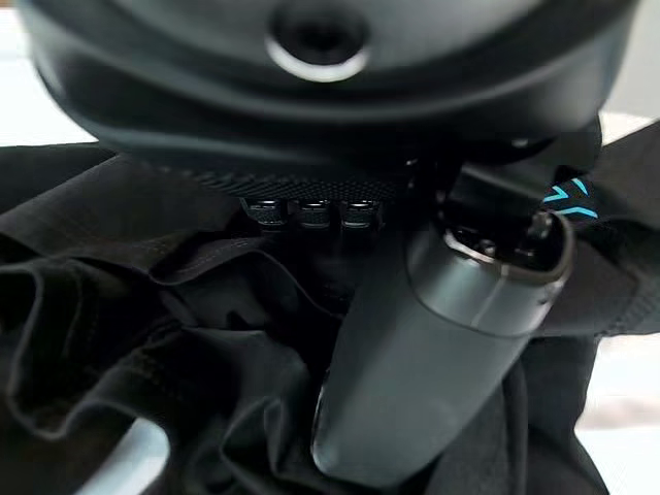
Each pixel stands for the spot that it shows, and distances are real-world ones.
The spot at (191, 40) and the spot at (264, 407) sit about 3.6 inches from each other.
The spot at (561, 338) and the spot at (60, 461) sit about 8.5 inches from each other.
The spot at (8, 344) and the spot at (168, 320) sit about 2.2 inches from each other.
